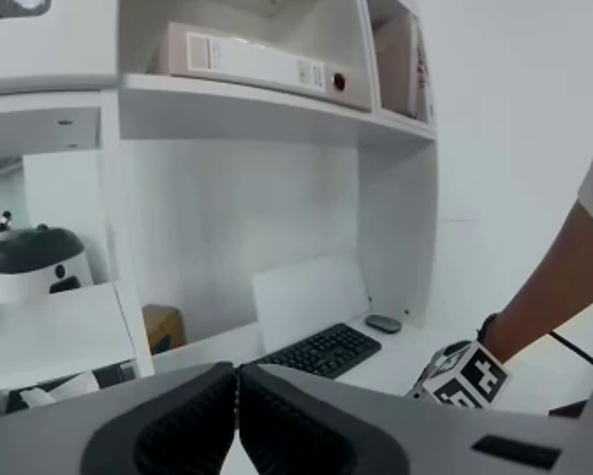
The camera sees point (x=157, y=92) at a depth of 20.7 centimetres.
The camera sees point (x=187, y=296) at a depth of 104.4 centimetres.
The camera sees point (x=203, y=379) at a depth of 8.6 centimetres.
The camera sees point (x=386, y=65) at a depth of 54.4 centimetres.
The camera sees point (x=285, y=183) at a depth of 90.4 centimetres.
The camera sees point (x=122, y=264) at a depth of 20.3 centimetres.
